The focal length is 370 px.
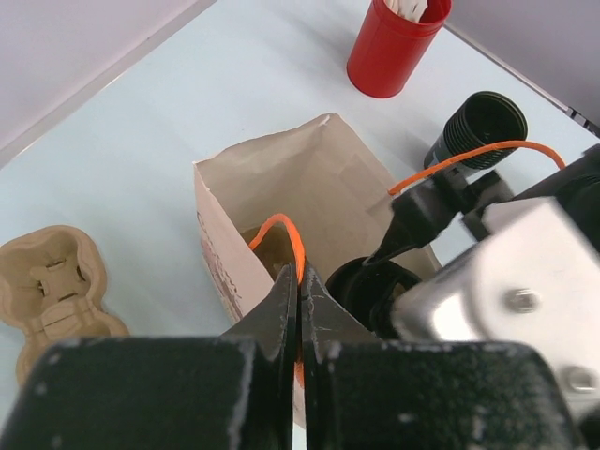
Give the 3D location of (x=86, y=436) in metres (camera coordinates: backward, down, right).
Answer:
(-0.029, 0.017, -0.018)

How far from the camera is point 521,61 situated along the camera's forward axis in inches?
28.18

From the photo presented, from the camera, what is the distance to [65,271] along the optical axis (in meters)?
0.437

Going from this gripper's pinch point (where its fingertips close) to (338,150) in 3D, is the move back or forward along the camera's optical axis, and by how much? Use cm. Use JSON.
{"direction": "forward", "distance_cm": 14.0}

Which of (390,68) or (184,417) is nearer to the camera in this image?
(184,417)

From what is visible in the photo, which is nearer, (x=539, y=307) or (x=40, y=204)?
(x=539, y=307)

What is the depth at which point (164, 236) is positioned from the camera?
0.489 metres

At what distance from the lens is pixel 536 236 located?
86 millimetres

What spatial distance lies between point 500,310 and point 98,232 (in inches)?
19.82

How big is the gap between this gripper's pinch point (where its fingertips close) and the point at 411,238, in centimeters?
6.4

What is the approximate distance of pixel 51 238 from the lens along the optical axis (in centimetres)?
40.9

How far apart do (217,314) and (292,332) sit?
41.0 centimetres

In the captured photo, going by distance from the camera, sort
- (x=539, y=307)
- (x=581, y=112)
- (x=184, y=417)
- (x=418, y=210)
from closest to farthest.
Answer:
(x=184, y=417) < (x=539, y=307) < (x=418, y=210) < (x=581, y=112)

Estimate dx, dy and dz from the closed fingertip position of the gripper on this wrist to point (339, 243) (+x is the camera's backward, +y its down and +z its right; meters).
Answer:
(-0.195, -0.003, 0.036)

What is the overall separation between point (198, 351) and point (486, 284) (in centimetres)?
7.1

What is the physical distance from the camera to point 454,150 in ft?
1.599

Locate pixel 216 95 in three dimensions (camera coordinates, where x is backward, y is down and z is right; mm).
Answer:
(-565, -206, -135)

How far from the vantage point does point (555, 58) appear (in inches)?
26.79

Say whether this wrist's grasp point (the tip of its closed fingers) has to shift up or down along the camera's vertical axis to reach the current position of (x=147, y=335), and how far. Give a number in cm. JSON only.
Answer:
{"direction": "down", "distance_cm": 11.5}

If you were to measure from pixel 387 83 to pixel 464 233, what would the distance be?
26.5 cm

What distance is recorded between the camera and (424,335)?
3.48 inches

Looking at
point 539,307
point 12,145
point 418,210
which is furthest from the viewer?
point 12,145

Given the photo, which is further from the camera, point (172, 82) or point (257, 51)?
point (257, 51)

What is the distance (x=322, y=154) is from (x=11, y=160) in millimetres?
448

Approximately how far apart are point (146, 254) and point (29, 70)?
27.7 cm

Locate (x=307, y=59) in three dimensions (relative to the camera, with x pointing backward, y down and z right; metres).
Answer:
(-0.613, -0.283, 0.006)

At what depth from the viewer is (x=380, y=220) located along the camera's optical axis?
0.285 m
